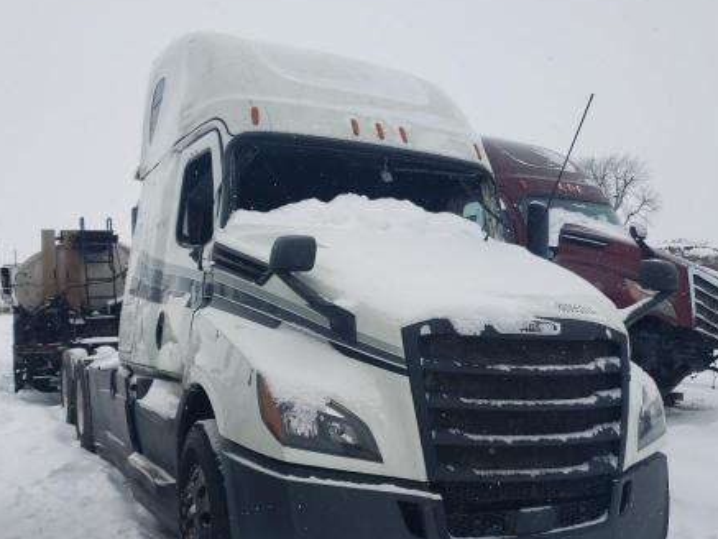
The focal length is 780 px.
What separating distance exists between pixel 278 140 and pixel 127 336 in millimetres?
2471

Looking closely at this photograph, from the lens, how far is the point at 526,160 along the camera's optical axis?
10239 millimetres

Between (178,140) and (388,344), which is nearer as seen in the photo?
(388,344)

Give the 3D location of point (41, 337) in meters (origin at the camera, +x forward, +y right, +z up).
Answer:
(13.88, -5.56, -1.21)

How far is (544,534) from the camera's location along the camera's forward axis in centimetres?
341

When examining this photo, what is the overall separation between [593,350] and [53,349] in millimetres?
11285

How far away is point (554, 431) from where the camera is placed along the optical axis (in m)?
3.57

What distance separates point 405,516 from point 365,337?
2.67ft

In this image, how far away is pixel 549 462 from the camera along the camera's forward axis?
354 cm

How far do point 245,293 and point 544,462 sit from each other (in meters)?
1.81

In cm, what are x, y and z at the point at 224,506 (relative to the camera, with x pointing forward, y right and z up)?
(357, -62, -110)

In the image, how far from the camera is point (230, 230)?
15.1 ft

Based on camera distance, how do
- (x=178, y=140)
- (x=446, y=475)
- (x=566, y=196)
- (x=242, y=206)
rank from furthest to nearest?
(x=566, y=196) > (x=178, y=140) > (x=242, y=206) > (x=446, y=475)

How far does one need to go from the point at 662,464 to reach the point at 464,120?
9.92ft

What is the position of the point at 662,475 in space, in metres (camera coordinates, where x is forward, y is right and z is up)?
(3.95, 1.58, -1.07)

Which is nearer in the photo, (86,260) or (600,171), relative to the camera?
(86,260)

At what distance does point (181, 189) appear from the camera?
5.54 metres

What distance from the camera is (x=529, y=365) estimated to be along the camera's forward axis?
3521mm

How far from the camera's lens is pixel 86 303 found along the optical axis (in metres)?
14.4

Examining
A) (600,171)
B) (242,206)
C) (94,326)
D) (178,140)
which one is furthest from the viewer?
(600,171)

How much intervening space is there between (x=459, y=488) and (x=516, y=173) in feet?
22.7

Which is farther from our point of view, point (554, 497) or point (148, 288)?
point (148, 288)

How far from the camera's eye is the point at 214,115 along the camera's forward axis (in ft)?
16.9
